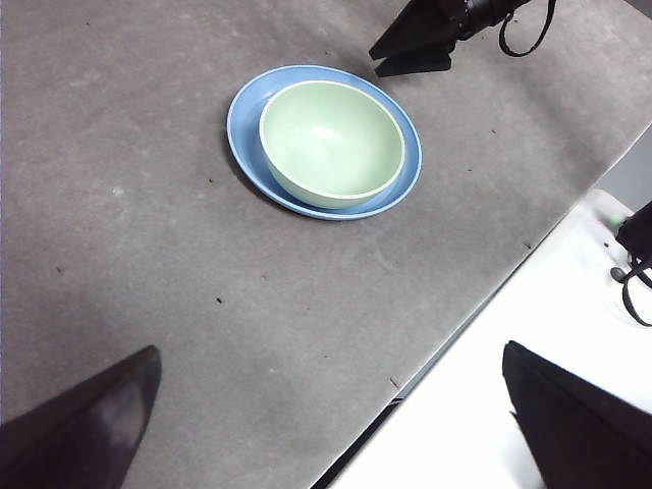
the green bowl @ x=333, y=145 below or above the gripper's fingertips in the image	above
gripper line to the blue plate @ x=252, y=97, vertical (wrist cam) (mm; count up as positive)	46
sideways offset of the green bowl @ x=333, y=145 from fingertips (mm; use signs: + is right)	-1
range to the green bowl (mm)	490
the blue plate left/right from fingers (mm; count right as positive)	-85
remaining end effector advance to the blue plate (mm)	395
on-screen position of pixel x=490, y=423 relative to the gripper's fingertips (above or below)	below
